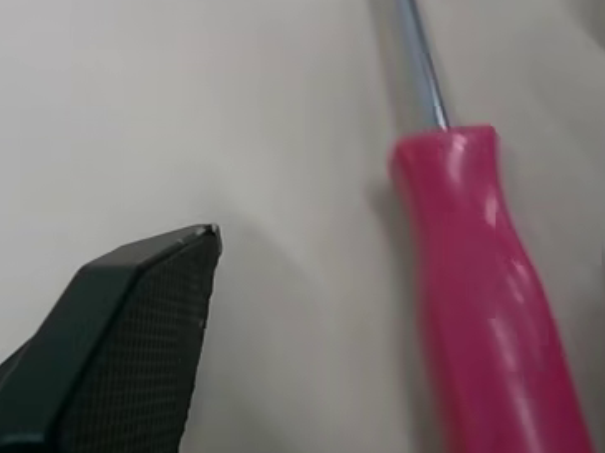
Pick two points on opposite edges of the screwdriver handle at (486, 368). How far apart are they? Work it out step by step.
Actual size ≈ 1.9 cm
Opposite edges: (431, 384), (562, 347)
Size in pixels = √((562 - 431)² + (384 - 347)²) = 136 px
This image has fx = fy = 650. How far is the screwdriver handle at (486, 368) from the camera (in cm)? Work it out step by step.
Distance from the camera = focal length × actual size / size in pixels = 650 × 1.9 / 136 = 9.1 cm
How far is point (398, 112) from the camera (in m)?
0.122
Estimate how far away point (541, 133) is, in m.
0.122
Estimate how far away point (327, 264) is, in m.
0.110
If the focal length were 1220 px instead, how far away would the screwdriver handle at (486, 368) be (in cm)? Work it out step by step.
Distance from the camera = focal length × actual size / size in pixels = 1220 × 1.9 / 136 = 17.0 cm
